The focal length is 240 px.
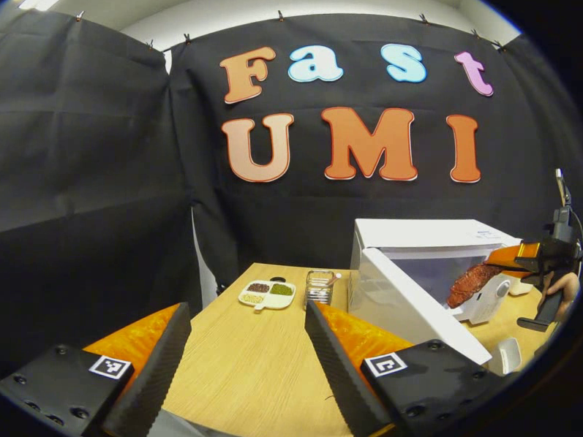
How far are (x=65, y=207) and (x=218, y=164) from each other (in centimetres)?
69.4

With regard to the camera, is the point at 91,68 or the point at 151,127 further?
the point at 151,127

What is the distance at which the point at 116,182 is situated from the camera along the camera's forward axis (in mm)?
619

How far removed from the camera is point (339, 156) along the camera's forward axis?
84.2 centimetres

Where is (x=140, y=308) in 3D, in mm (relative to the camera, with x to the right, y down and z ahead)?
(-547, 405, 691)

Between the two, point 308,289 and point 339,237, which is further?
point 339,237

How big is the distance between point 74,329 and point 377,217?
1145mm

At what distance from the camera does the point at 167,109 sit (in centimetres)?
90.7

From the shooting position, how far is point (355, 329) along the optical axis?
0.376ft

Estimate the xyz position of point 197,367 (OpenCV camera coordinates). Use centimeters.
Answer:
(-16.3, 34.2, 34.8)

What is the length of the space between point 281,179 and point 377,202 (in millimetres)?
389

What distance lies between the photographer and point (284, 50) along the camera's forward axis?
0.795m

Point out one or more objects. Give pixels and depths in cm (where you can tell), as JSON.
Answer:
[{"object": "bench", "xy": [243, 371], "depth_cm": 35.8}, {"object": "food", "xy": [474, 283]}]

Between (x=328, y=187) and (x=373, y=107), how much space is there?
0.403 m

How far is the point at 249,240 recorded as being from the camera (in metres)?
1.074

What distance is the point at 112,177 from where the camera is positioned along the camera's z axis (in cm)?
60.0

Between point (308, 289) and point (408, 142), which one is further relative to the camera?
point (408, 142)

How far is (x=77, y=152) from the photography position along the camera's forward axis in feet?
1.509
